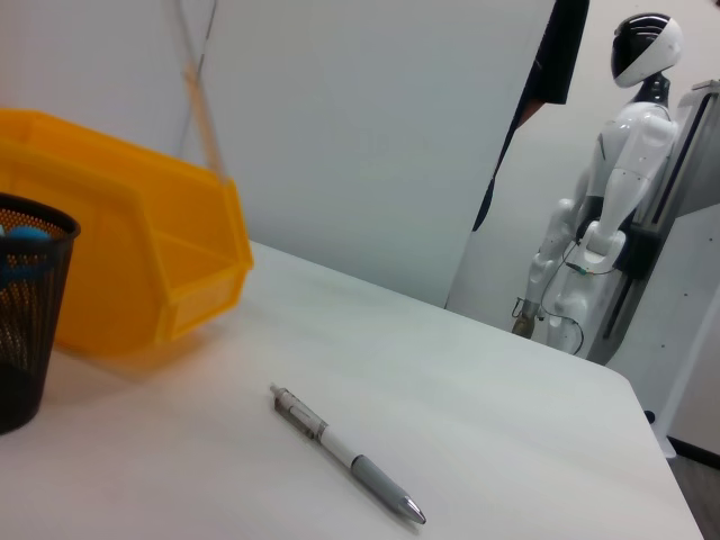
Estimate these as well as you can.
Query: i need the depth for the surface at column 696, row 410
(A) 566 cm
(B) 271 cm
(C) 1180 cm
(D) 2462 cm
Result: B
Query: i need the depth for the surface at column 631, row 21
(A) 193 cm
(B) 105 cm
Result: A
Query: i need the depth for the surface at column 468, row 289
(A) 168 cm
(B) 102 cm
(C) 454 cm
(D) 276 cm
Result: D
Query: i need the depth for the surface at column 358, row 312
(A) 72 cm
(B) 144 cm
(C) 18 cm
(D) 36 cm
Result: A
Query: i need the depth for the surface at column 72, row 312
(A) 63 cm
(B) 31 cm
(C) 22 cm
(D) 44 cm
Result: D
